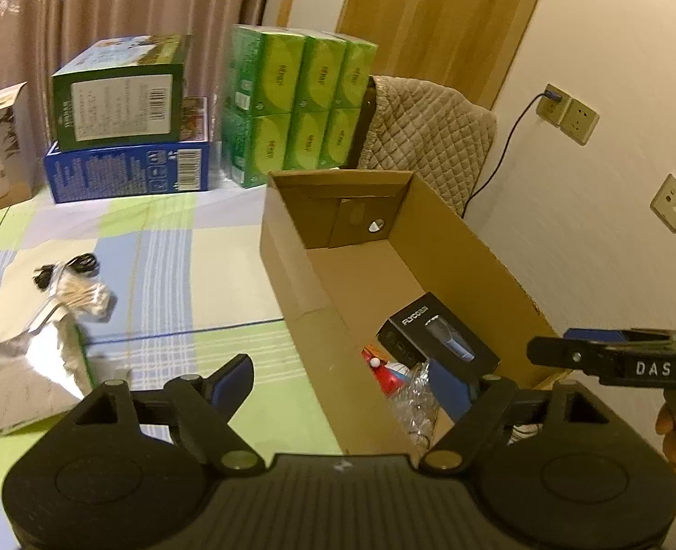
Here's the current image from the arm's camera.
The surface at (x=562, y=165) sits 27.2 in from the camera.
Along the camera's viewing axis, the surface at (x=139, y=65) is 13.8 in out.
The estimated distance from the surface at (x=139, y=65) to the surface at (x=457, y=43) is 27.2 in.
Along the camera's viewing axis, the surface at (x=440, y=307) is 16.4 in out.
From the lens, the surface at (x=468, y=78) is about 29.5 in away.
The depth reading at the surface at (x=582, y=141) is 24.5 in.
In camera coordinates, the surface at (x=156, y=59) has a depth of 14.8 in.
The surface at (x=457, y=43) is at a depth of 26.2 in.
